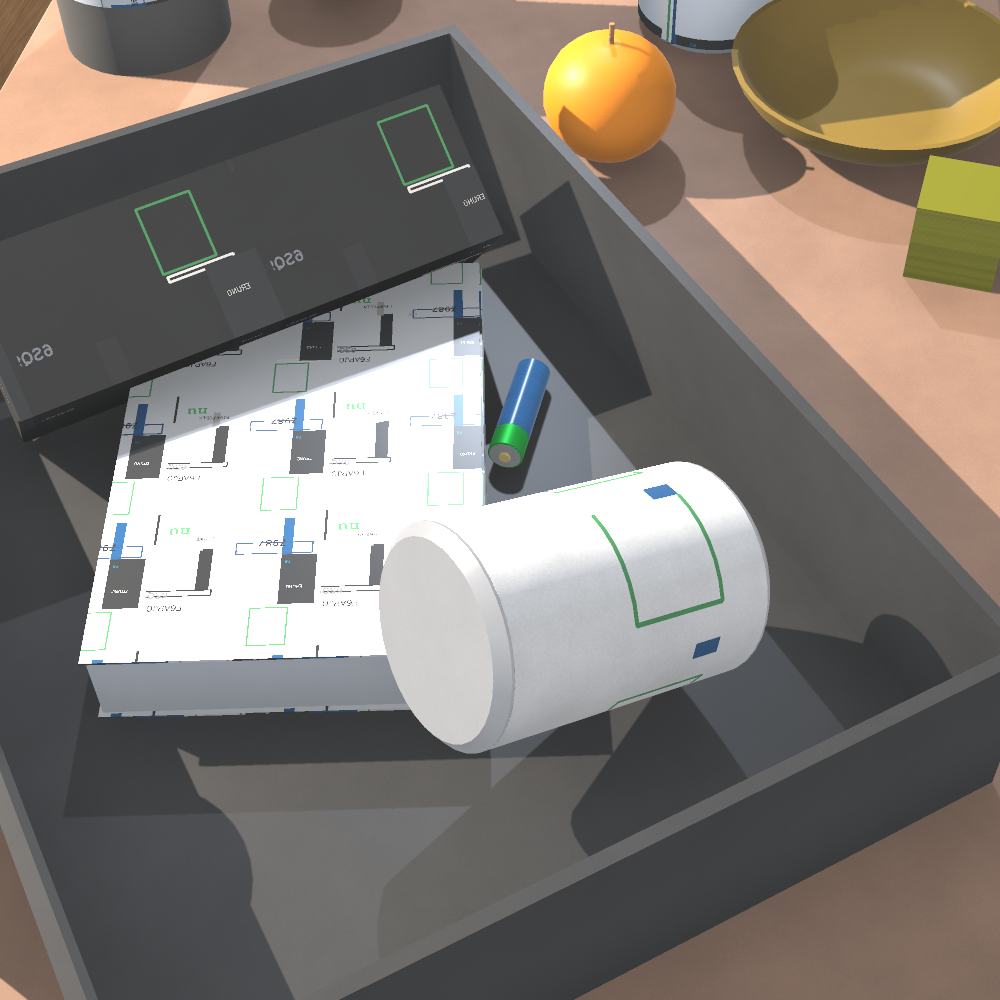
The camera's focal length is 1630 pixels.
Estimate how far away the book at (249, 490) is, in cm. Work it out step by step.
Actual span ≈ 13.9 cm
Edge pixels: (110, 493), (485, 487)
Span in pixels = √((485 - 110)² + (493 - 487)²) = 375 px
Distance from the camera = focal length × actual span / span in pixels = 1630 × 13.9 / 375 = 60.4 cm
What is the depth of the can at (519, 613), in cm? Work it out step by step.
Actual span ≈ 12.7 cm
Edge pixels: (387, 657), (759, 535)
Span in pixels = √((759 - 387)² + (657 - 535)²) = 391 px
Distance from the camera = focal length × actual span / span in pixels = 1630 × 12.7 / 391 = 52.9 cm
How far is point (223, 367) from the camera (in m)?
0.650
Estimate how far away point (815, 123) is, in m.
0.801
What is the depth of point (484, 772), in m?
0.561
